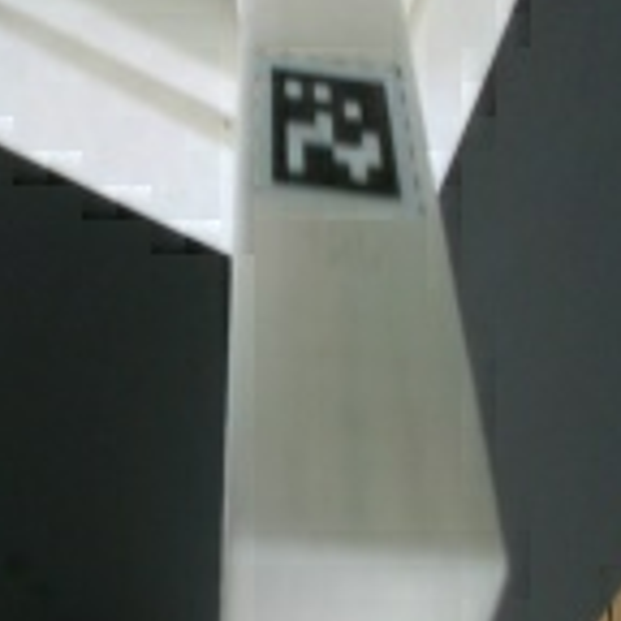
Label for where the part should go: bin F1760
Input: When you look at this picture and think about how far things are from the camera, which would you say is nearer, the surface at x=101, y=338 or the surface at x=571, y=450?
Output: surface at x=101, y=338
Input: how far past the surface at x=308, y=161 is the surface at x=209, y=213, depth-wise
Measure in centimetres. Leave out the unit.
Output: 8.0
Input: What's the depth to the surface at x=355, y=58? Measure in centimetres. Leave out the unit.
Output: 12.3
Input: The tagged leg @ x=347, y=390 — depth? Measure in centimetres. Leave out the unit.
Output: 8.6
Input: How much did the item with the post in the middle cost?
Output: Can't tell from the photo
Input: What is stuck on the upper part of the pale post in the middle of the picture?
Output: A square printed marker tag
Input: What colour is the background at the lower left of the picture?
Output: Dark grey
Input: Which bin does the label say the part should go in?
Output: The label says the part should go in bin F1760.
